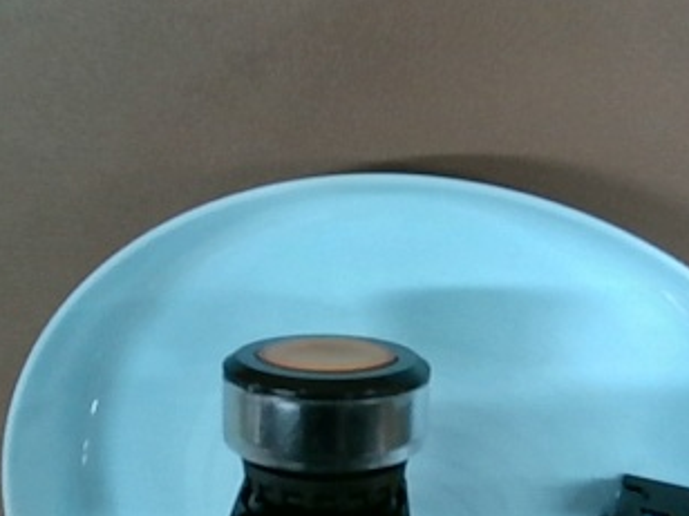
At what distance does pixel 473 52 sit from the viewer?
15.5 centimetres

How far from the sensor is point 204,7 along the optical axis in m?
0.162

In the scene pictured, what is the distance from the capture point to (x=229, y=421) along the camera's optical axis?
0.140 metres

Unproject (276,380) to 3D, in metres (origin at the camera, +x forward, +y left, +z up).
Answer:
(0.136, 0.011, -0.019)

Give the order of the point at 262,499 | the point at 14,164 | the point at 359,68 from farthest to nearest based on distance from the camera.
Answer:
1. the point at 14,164
2. the point at 359,68
3. the point at 262,499

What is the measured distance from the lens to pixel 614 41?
0.490 feet

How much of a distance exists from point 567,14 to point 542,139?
22 millimetres

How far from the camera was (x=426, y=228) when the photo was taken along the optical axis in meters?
0.164

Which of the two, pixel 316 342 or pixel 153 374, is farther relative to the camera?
pixel 153 374

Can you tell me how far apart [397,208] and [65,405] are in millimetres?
86

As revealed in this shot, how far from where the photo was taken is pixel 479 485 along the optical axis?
18.6 cm

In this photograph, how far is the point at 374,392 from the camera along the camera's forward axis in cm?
13.4

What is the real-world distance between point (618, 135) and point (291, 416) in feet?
0.254

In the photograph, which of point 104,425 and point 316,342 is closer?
point 316,342

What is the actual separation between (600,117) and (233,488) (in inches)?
4.56

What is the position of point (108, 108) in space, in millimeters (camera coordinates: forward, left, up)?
(174, 46, 30)

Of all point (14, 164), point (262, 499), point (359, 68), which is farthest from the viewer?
point (14, 164)

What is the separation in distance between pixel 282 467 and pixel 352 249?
0.166 feet

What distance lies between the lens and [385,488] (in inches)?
5.42

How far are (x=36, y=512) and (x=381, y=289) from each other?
0.099m

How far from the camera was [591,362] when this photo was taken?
0.168 meters

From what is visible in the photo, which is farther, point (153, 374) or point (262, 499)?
point (153, 374)

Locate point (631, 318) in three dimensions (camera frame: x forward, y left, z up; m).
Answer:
(0.161, -0.054, -0.011)
